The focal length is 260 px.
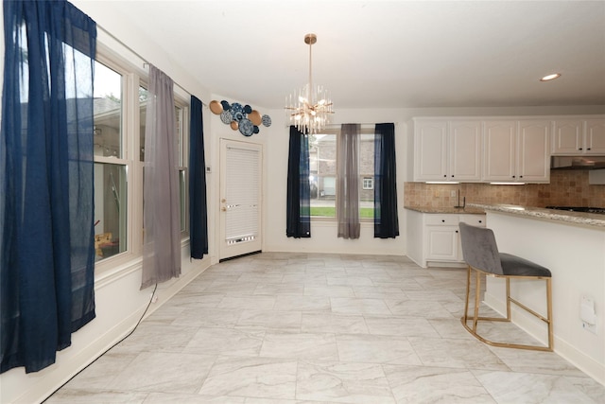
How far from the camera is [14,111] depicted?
51.4 inches

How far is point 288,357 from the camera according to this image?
1.95 m

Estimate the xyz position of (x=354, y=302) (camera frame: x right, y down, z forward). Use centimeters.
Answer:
(58, 111, 291)

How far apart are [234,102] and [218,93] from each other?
348mm

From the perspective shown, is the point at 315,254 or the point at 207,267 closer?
the point at 207,267

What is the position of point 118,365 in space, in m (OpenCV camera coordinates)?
(-1.30, 1.16, 1.86)

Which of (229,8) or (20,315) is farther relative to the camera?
(229,8)

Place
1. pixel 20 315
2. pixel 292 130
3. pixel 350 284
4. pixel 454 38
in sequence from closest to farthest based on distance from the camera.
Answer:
pixel 20 315 < pixel 454 38 < pixel 350 284 < pixel 292 130

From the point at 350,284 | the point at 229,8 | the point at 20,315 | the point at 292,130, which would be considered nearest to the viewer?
the point at 20,315

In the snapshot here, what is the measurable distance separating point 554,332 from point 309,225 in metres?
3.45

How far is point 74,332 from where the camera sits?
172 cm

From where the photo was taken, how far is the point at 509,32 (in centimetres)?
244

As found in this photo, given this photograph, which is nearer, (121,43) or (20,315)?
(20,315)

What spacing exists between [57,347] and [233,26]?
2.70 metres

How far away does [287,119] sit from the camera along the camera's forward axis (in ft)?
16.0

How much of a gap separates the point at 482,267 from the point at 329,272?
6.93ft

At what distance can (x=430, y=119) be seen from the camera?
4.34 metres

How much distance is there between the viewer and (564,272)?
1.96 metres

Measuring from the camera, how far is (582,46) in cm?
267

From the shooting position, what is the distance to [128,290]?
2312 millimetres

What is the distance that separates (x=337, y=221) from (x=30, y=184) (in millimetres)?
4175

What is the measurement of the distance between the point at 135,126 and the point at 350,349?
2.71 m

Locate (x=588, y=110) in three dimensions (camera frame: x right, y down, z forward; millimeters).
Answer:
(4911, -1575, 4516)
